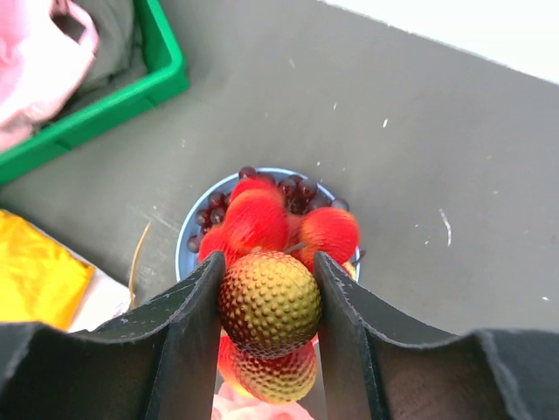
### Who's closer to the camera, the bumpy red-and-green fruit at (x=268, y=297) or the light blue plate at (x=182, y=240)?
the bumpy red-and-green fruit

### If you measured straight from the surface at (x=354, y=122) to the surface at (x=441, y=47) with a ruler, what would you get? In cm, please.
~14 cm

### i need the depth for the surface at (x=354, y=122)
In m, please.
~0.40 m

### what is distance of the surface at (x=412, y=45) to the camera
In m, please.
~0.40 m

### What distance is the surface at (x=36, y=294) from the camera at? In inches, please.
~15 in

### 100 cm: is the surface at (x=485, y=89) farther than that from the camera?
no

